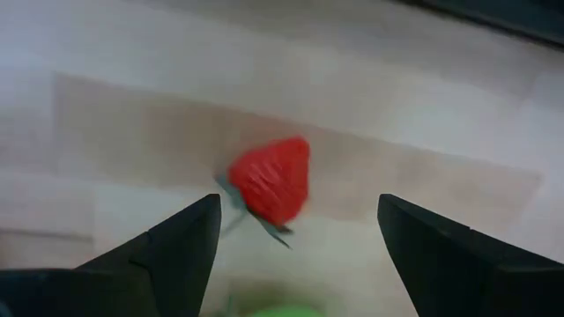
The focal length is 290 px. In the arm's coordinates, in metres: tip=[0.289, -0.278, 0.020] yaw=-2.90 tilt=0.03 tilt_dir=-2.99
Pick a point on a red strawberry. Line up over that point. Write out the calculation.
Red strawberry: pixel (271, 180)
Where the gripper would land: (308, 206)
Gap right in the picture ~ -0.013 m
Gap up in the picture ~ 0.013 m
Picture right, in the arm's axes = (cos(yaw), sin(yaw)) = (cos(-2.90), sin(-2.90)) = (-0.971, -0.239)
Picture up, in the arm's axes = (-sin(yaw), cos(yaw)) = (0.239, -0.971)
Move = gap right * picture right + gap up * picture up = -0.013 * (-0.971, -0.239) + 0.013 * (0.239, -0.971) = (0.016, -0.010) m
Target = tip + move = (0.289, -0.278) + (0.016, -0.010) = (0.305, -0.288) m
Distance to move = sqrt(0.016**2 + (-0.010)**2) = 0.019 m
Lined up before the move (within 0.02 m)? 0.019 < 0.02, so yes
